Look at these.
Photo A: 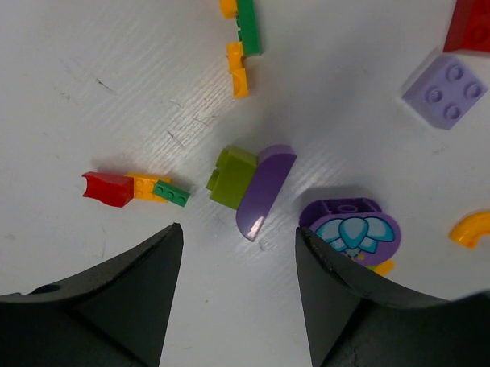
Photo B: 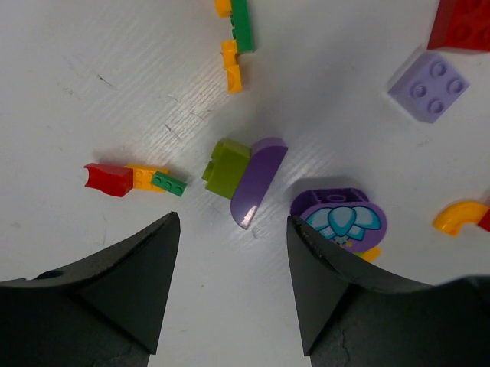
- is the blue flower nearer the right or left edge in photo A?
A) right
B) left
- A) right
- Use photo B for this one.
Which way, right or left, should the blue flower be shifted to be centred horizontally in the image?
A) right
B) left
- B) left
